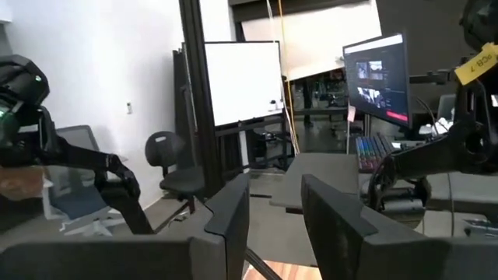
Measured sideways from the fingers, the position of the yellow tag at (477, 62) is 17 cm right.
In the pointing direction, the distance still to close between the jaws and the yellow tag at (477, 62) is 11 cm.
